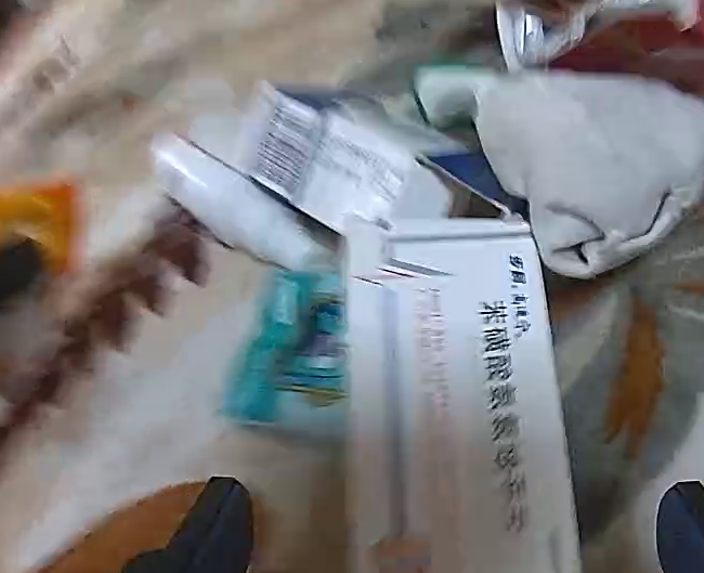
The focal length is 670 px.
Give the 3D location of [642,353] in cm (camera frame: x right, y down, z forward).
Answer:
(7.9, 1.8, 17.0)

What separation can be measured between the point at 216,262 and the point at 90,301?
0.221 ft

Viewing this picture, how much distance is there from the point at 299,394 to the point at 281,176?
0.285 feet

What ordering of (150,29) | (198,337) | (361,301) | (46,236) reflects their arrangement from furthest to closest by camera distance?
(150,29), (198,337), (46,236), (361,301)

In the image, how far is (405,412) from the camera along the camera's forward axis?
15.1 cm

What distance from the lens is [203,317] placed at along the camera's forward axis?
24.8 cm

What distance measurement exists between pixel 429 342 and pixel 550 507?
0.158 ft

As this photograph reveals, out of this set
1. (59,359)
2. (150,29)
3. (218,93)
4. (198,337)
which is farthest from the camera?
(150,29)

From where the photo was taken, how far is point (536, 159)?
16.4 cm

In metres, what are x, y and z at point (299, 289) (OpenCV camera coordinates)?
(-0.016, 0.001, 0.208)

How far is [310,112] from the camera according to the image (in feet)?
0.767

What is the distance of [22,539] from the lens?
0.214 metres

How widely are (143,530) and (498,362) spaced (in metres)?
0.127

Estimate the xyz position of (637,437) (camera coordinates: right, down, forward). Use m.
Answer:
(0.072, 0.039, 0.156)

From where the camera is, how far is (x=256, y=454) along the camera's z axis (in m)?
0.200

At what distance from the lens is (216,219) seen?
25.5 centimetres

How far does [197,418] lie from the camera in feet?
0.716

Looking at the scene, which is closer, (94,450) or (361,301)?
(361,301)

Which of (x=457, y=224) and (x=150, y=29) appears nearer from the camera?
(x=457, y=224)

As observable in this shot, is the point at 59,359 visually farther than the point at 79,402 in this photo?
Yes

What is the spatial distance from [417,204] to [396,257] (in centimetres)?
3.8

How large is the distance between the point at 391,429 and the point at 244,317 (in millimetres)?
104

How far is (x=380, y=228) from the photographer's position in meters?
0.176
